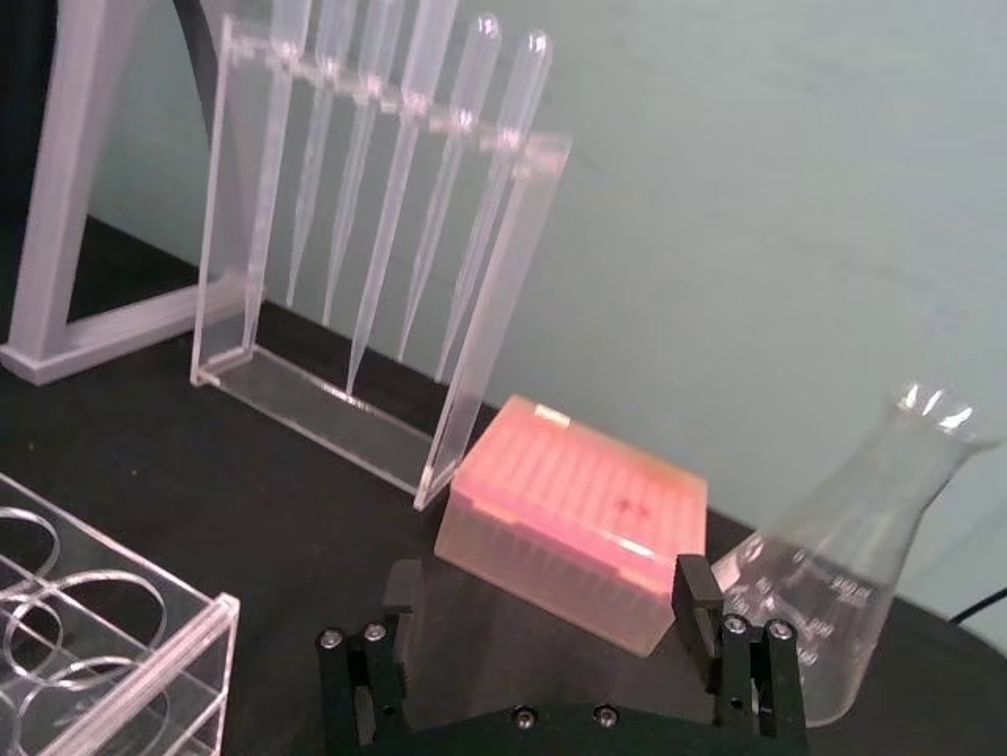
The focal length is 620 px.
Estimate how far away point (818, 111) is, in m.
0.544
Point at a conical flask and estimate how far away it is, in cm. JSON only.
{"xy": [848, 585], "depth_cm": 25.2}
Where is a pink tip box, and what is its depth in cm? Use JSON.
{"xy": [575, 520], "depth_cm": 26.6}
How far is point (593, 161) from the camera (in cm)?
63.1
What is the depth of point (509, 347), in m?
0.750
